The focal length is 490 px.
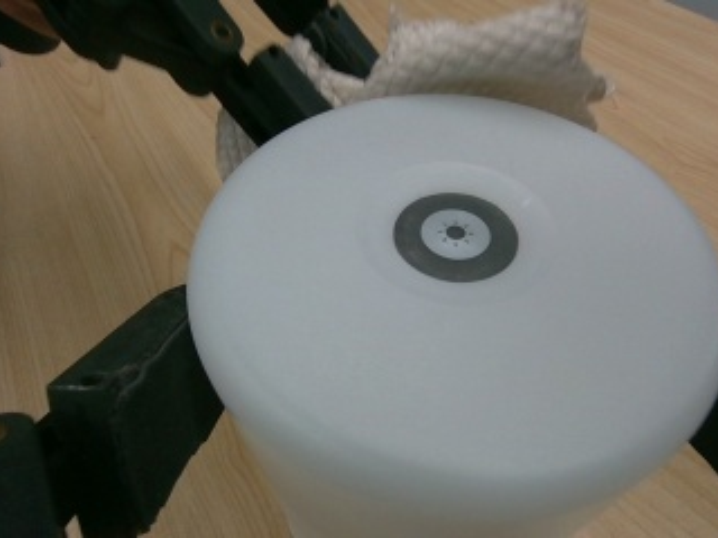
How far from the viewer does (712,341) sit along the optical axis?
0.058m

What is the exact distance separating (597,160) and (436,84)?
39 millimetres

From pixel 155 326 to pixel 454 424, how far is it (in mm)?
48

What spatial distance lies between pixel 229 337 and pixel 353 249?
2.0 centimetres

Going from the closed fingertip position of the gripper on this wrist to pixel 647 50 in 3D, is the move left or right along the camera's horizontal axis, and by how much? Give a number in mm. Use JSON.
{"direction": "right", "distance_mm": 208}

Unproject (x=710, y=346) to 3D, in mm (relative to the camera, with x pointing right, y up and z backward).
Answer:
(44, -10, -58)

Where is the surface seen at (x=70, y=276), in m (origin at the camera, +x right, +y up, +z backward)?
(-0.132, -0.004, -0.235)

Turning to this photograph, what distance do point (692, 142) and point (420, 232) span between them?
30.2 cm

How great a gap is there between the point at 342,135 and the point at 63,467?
6.1 cm

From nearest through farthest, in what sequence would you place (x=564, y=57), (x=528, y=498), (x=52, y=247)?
(x=528, y=498)
(x=564, y=57)
(x=52, y=247)

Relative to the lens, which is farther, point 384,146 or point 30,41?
point 30,41

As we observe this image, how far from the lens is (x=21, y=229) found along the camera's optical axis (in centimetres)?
25.6

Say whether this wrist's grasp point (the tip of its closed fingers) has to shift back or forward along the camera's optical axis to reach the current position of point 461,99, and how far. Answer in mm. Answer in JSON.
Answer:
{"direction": "back", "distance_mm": 25}

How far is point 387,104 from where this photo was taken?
3.39 inches

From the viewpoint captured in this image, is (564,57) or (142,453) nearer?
(142,453)

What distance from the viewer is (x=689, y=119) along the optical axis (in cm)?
30.0

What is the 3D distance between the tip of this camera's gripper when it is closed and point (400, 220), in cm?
4.5

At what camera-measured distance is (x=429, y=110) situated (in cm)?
8.4

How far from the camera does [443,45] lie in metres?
0.089

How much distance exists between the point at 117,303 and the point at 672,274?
218 mm

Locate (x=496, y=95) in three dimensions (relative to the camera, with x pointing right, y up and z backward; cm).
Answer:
(2.7, 3.4, -9.3)

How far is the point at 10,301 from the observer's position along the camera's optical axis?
22.6 centimetres

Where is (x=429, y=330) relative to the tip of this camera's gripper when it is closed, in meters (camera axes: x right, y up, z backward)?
(-0.009, -0.001, 0.052)

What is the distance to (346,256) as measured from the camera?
0.217 feet

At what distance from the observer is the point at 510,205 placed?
71 millimetres

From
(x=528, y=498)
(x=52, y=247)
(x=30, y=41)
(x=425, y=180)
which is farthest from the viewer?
(x=52, y=247)
